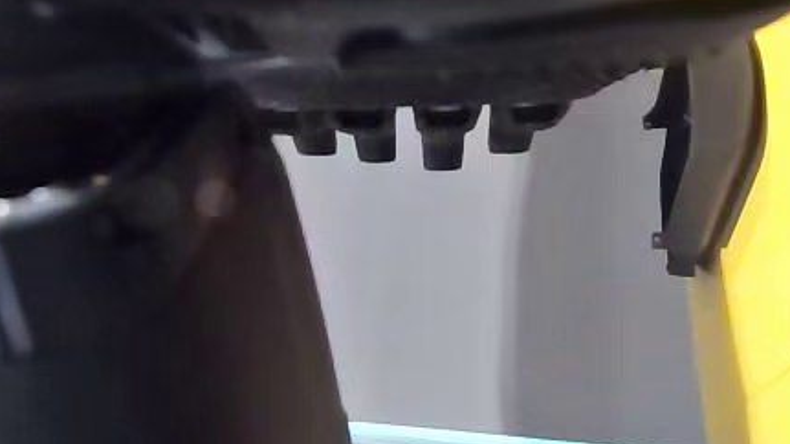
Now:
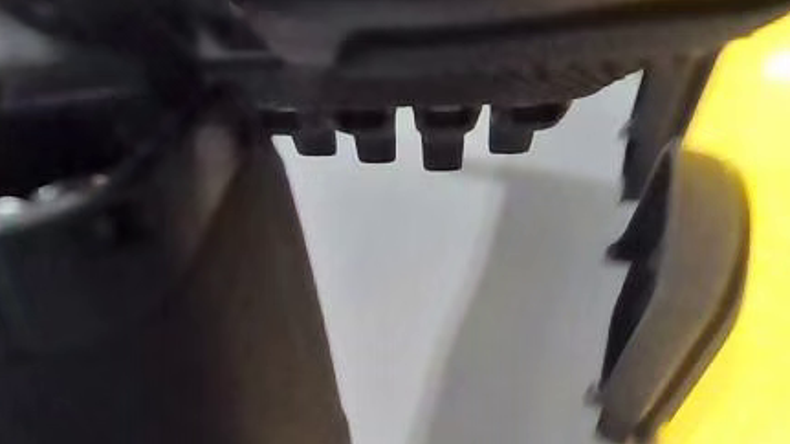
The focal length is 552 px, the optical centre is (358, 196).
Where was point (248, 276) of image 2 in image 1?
on the gripper
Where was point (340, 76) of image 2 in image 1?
on the gripper
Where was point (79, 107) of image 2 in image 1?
on the gripper
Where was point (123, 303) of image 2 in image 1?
on the gripper
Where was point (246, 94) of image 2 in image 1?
on the gripper
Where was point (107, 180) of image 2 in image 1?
on the gripper
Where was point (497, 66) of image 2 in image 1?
on the gripper
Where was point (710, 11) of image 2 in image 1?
on the gripper
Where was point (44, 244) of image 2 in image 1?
on the gripper
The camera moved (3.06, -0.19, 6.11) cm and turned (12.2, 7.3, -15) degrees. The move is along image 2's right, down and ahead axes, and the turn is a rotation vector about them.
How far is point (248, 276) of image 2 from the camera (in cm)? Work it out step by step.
Same point in image 1: it moves with the camera, so can't triangulate
Estimated depth ≈ 6.2 cm
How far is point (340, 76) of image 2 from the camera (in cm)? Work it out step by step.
Same point in image 1: it moves with the camera, so can't triangulate
Estimated depth ≈ 6.6 cm
